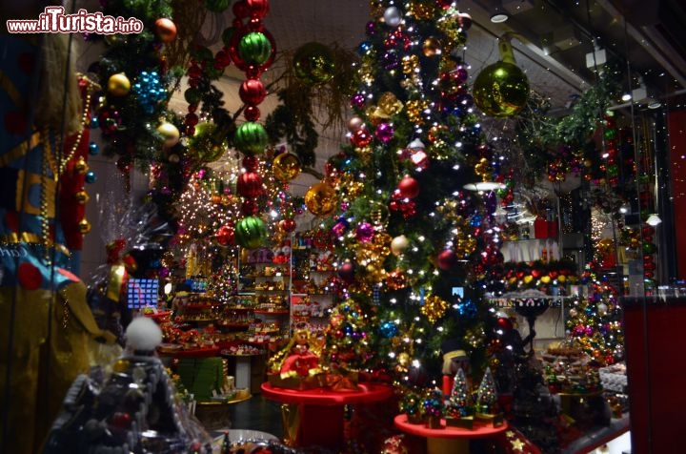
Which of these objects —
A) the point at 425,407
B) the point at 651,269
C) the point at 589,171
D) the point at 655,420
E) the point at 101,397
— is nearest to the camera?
the point at 101,397

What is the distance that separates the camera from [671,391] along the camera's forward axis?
2.27 m

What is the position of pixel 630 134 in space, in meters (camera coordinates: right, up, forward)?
(1.76, 0.56, 3.24)

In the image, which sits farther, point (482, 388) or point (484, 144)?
point (484, 144)

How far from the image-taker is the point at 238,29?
228cm

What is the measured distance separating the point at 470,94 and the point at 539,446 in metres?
2.47

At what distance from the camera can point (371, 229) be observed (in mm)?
3484

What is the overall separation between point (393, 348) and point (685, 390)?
1738mm

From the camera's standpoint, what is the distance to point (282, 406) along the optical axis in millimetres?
3883

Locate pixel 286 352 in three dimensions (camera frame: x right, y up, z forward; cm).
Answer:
(-37, -83, 349)

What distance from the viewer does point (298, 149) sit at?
3324 millimetres

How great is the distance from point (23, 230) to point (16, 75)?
12.8 inches

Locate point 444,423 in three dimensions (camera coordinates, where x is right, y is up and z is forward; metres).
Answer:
(0.52, -1.01, 2.72)

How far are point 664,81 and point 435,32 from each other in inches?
62.2

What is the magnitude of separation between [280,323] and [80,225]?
7218 mm

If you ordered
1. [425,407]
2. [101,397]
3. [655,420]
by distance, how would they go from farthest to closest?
[425,407] → [655,420] → [101,397]

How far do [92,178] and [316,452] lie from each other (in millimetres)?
2526

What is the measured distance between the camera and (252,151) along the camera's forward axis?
2.26 m

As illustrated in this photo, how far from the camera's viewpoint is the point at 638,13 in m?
2.94

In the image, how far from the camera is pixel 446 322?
3562 millimetres

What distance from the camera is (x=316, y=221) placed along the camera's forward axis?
8.05 metres

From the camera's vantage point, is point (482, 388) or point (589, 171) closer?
point (482, 388)
